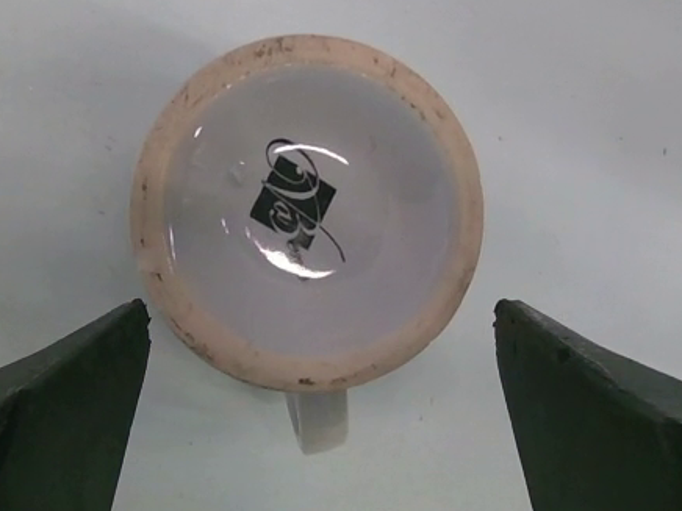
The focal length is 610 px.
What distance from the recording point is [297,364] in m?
0.11

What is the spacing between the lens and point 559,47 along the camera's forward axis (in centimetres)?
22.1

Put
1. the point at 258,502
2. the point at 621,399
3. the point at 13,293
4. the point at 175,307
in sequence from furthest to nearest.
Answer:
the point at 258,502 → the point at 13,293 → the point at 175,307 → the point at 621,399

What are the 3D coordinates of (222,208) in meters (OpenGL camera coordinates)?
(-0.022, 0.009, -0.111)

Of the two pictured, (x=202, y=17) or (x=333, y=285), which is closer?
(x=333, y=285)

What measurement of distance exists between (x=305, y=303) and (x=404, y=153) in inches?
1.34

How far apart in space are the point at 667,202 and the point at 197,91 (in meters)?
0.20

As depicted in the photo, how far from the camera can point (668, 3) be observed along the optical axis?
229 millimetres

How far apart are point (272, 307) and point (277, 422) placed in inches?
4.14

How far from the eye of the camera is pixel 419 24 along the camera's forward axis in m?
0.21

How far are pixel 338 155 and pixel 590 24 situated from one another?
156 mm

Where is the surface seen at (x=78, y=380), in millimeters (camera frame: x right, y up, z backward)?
(-46, -22, -107)

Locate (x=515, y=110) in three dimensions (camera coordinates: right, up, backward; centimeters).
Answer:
(6.2, 5.2, -21.9)

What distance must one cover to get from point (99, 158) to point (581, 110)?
16.9cm

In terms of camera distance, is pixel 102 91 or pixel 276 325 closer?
pixel 276 325

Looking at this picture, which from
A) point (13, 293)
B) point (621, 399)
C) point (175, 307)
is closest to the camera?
point (621, 399)

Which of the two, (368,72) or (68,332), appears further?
(68,332)

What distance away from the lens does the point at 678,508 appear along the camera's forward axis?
0.07 meters

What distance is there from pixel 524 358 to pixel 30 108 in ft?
0.53

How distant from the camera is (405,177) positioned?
0.12 meters

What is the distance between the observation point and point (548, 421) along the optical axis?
0.12m

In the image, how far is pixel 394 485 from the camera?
217 millimetres

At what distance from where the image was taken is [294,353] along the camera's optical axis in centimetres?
11.2
